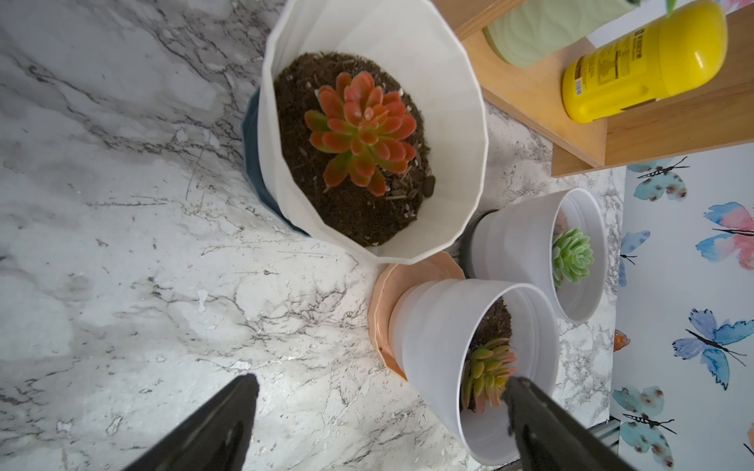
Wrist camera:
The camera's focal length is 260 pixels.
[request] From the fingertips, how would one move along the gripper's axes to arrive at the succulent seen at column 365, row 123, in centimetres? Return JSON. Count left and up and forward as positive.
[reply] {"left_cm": 0.8, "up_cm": 7.6, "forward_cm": 9.3}
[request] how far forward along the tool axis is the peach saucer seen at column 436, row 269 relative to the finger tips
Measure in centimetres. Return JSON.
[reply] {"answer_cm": 19.9}
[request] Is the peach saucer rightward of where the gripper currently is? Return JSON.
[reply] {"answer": true}
